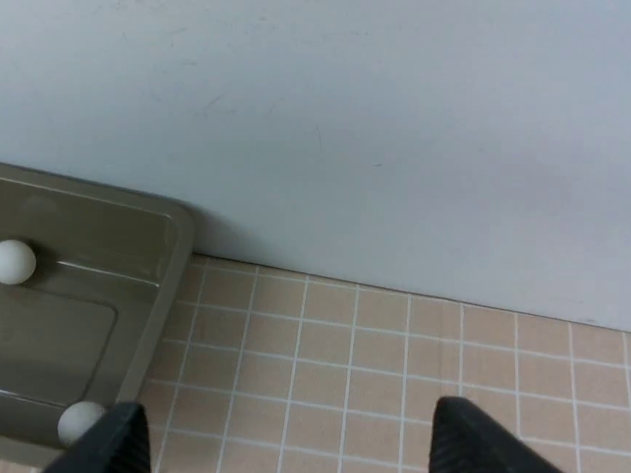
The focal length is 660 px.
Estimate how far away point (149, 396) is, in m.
0.559
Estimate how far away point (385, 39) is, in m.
0.380
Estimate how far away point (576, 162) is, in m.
0.435
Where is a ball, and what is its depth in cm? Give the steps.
Position in the image: (12, 262)
Edge pixels: (11, 240), (11, 284)
Span in the image = 284 − 240 = 44 px
True span ≈ 3.9 cm
Distance from the camera = focal length × true span ÷ span in the image = 660 × 3.9 ÷ 44 = 58.5 cm
